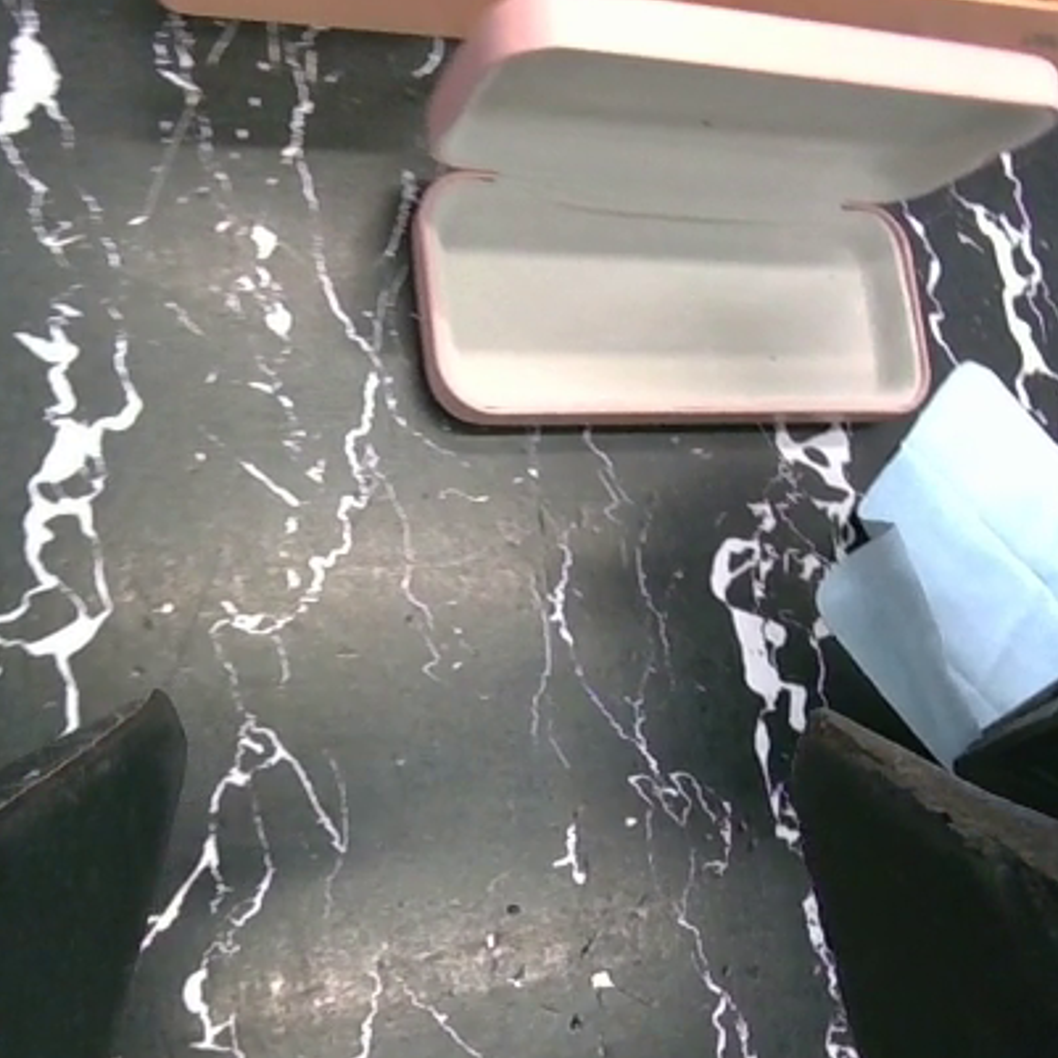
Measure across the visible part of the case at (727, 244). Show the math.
Physical span ≈ 10.6 cm
Edge pixels: (705, 421), (757, 15)
Span in the image = √((757 - 705)² + (421 - 15)²) = 409 px
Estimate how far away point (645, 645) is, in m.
0.30
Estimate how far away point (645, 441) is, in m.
0.31
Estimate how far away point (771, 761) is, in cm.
30.5
